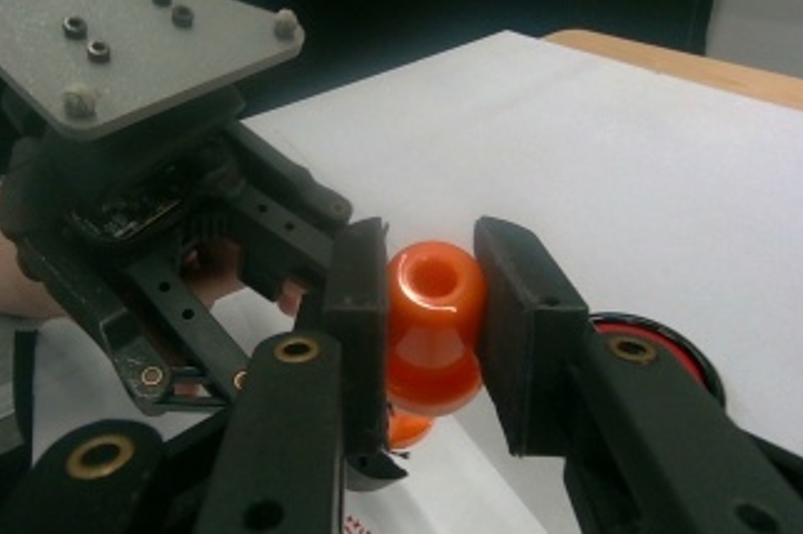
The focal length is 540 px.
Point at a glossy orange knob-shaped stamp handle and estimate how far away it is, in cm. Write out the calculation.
Pixel: (437, 285)
Edge pixels: (433, 415), (438, 243)
Size in pixels = √((438 - 433)² + (415 - 243)²) = 172 px
Physical size ≈ 3.0 cm
Depth = focal length × physical size / size in pixels = 540 × 3.0 / 172 = 9.4 cm
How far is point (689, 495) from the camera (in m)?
0.045
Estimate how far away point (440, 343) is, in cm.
9.2
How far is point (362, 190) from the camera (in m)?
0.374
